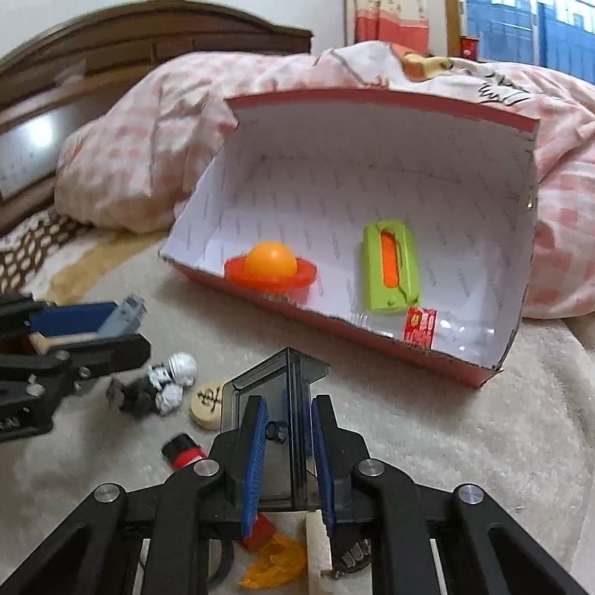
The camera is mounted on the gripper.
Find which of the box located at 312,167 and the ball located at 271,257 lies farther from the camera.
box
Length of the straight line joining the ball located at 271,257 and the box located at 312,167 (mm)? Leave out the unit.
142
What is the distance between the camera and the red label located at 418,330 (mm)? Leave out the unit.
188
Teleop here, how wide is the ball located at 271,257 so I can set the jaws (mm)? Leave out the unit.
37
